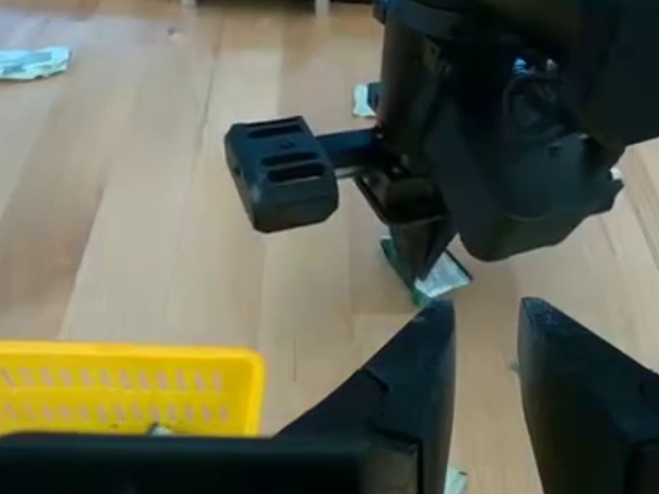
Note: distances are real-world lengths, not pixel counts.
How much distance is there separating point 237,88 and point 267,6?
0.364 feet

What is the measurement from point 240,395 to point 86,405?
0.065 metres

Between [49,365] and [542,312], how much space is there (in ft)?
0.654

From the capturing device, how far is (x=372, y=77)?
424 millimetres

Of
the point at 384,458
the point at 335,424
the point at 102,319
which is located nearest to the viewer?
the point at 384,458

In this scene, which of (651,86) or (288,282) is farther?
(288,282)

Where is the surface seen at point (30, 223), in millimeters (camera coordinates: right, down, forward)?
(-159, -13, 334)

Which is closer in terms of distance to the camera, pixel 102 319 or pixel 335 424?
pixel 335 424

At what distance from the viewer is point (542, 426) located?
83mm

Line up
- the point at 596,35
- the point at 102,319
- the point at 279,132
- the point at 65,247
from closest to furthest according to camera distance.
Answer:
the point at 596,35 < the point at 279,132 < the point at 102,319 < the point at 65,247

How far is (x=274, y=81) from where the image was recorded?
1.368 feet

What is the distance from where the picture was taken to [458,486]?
0.249 metres

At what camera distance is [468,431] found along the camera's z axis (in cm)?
26.4

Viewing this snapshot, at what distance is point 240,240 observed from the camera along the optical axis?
0.329 meters

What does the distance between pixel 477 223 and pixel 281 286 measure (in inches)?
5.57

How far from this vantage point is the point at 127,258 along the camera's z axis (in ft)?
1.054

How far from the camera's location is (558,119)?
200 mm

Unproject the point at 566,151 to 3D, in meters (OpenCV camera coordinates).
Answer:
(0.089, -0.036, 0.201)

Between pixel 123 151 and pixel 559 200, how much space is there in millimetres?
274

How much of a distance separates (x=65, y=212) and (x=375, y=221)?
17.3cm

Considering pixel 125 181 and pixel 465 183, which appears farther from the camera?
pixel 125 181

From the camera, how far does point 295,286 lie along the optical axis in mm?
312

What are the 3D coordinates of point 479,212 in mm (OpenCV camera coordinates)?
(53, -12, 195)
